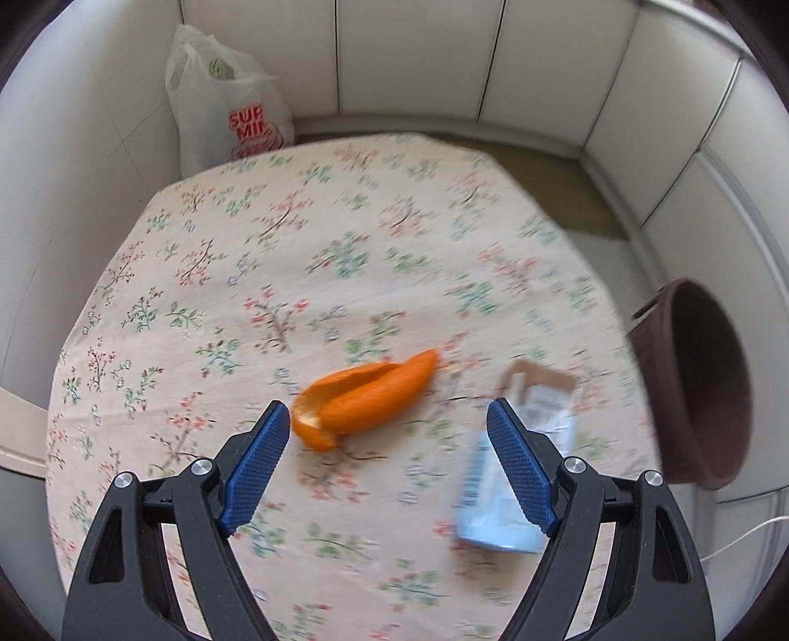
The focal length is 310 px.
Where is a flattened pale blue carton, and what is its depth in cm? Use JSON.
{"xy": [491, 501], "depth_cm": 14.6}
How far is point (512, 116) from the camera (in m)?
0.695
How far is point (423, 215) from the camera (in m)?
0.276
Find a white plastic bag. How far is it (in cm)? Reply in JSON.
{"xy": [227, 109], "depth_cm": 46.3}
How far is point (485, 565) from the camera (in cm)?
14.8
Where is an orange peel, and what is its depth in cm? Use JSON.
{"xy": [363, 405], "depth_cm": 17.4}
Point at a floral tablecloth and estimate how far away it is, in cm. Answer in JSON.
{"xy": [276, 237], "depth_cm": 25.7}
